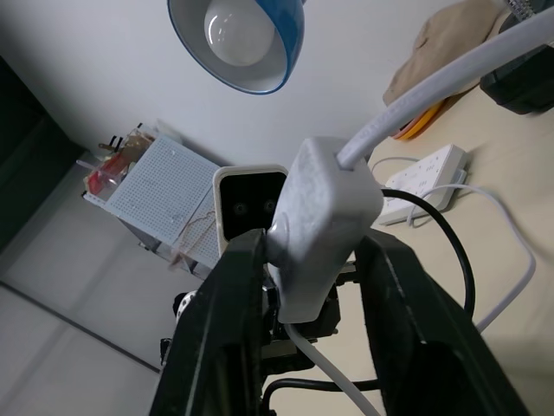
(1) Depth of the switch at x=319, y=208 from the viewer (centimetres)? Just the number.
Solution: 7.8
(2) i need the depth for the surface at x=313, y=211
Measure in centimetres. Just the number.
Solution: 8.0
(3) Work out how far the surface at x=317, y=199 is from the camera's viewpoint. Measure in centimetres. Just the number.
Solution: 7.8
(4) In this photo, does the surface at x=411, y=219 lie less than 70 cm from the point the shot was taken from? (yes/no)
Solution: yes
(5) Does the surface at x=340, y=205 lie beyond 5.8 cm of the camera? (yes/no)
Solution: yes
